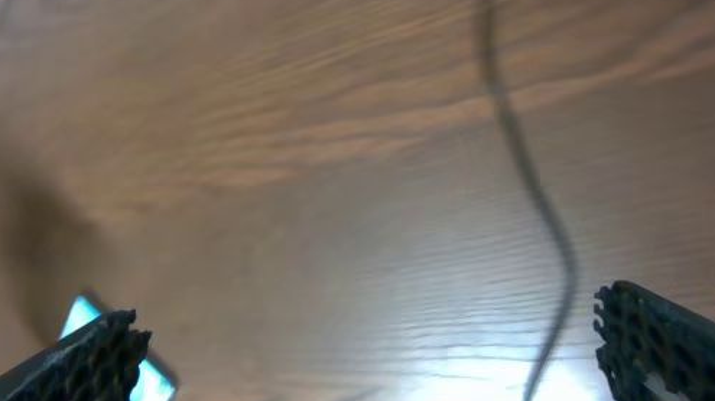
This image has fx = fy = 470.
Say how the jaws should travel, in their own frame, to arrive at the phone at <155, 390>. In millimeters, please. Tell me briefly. The fingertips need to go 185 mm left, 301 mm down and 236 mm forward.
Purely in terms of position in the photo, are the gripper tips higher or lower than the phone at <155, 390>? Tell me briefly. In the photo, the gripper tips appear higher than the phone at <155, 390>.
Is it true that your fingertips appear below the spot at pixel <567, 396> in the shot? No.
